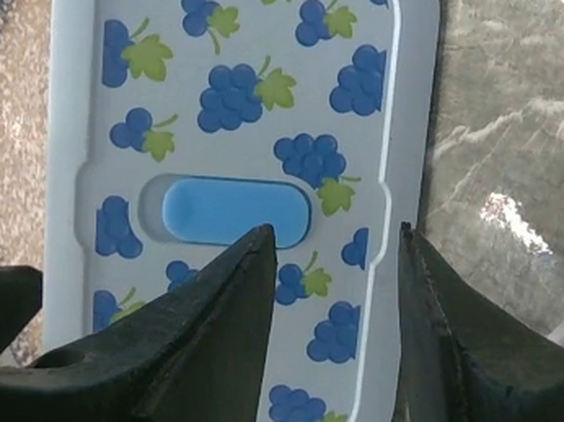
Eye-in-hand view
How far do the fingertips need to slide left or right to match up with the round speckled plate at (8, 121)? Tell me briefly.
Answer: Best guess: 24.1 cm to the left.
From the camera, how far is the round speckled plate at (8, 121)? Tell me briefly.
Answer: Depth: 44.8 cm.
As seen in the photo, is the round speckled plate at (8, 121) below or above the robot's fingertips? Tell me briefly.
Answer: In the photo, the round speckled plate at (8, 121) is above the robot's fingertips.
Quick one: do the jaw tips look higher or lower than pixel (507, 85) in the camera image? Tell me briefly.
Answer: The jaw tips are lower in the camera image.
